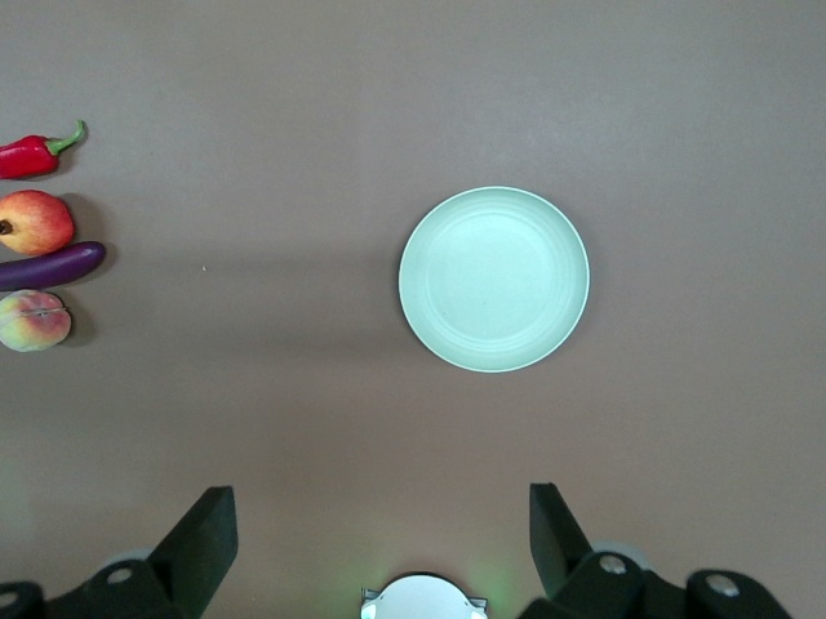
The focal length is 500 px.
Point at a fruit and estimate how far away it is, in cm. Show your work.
Pixel: (35, 219)
Edges: (37, 190), (37, 254)
Size in pixels = 254 − 190 = 64 px
True size ≈ 7.6 cm
Depth = focal length × true size / size in pixels = 500 × 7.6 / 64 = 59.4 cm
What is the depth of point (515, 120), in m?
0.569
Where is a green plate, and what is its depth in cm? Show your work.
Pixel: (494, 277)
Edges: (399, 279), (589, 279)
Size in pixels = 589 − 399 = 190 px
True size ≈ 22.5 cm
Depth = focal length × true size / size in pixels = 500 × 22.5 / 190 = 59.2 cm
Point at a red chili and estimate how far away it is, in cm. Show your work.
Pixel: (30, 155)
Edges: (37, 136), (48, 171)
Size in pixels = √((48 − 37)² + (171 − 136)²) = 37 px
True size ≈ 4.1 cm
Depth = focal length × true size / size in pixels = 500 × 4.1 / 37 = 55.4 cm
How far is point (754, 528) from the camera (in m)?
0.668
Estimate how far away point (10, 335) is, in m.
0.575
